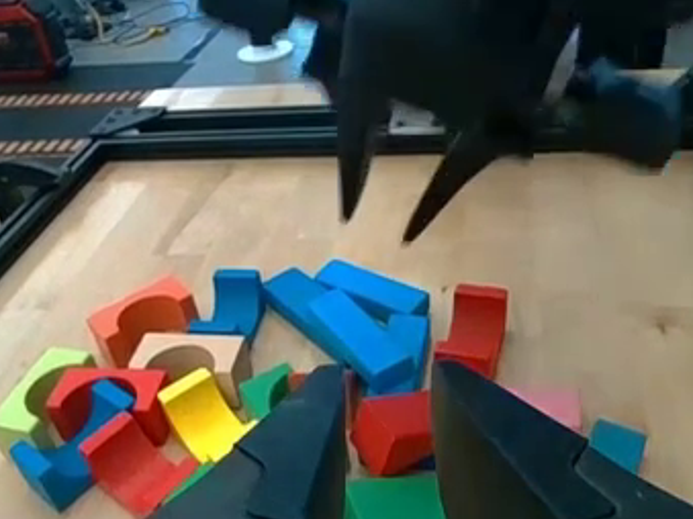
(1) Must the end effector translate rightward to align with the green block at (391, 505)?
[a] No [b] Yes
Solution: [b] Yes
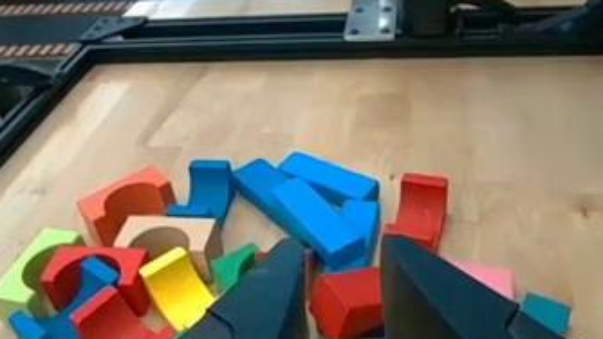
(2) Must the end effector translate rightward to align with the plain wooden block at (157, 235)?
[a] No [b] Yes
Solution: [a] No
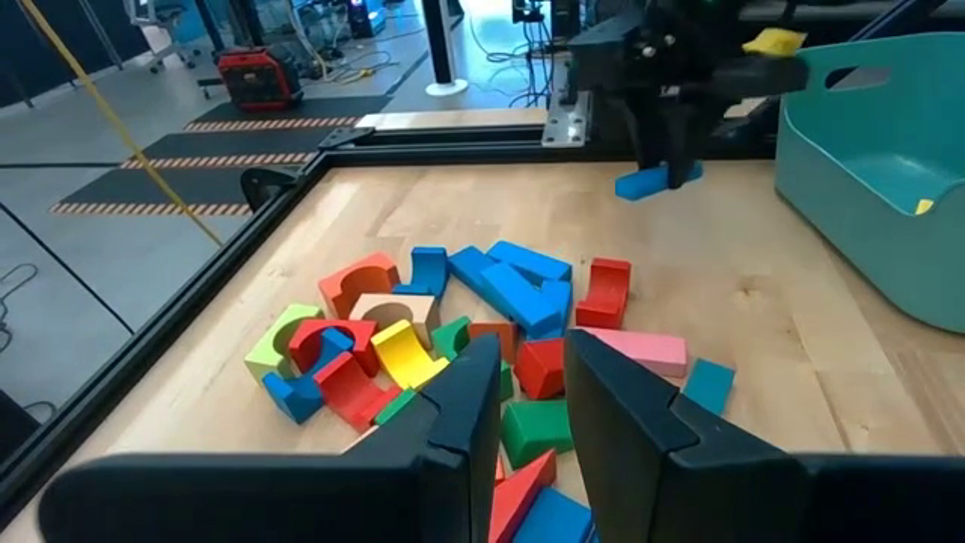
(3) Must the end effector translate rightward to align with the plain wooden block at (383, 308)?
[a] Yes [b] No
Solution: [b] No
